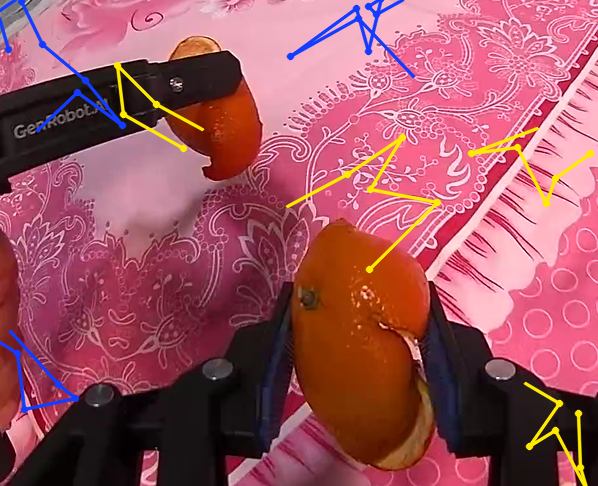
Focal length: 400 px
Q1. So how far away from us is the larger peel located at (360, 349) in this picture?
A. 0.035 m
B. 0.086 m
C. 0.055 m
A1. B

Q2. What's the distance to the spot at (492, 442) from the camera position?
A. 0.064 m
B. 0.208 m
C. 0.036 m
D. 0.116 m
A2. A

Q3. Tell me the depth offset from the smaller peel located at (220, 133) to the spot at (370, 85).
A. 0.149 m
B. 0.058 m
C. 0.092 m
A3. C

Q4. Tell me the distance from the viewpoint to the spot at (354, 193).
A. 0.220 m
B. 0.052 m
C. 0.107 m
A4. A

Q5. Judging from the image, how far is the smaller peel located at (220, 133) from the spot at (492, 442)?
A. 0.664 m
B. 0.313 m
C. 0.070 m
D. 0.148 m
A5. D

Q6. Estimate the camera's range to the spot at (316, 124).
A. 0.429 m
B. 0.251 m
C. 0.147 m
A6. B

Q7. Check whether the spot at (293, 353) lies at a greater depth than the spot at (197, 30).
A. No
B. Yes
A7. A

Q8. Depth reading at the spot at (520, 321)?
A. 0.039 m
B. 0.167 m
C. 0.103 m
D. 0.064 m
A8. B

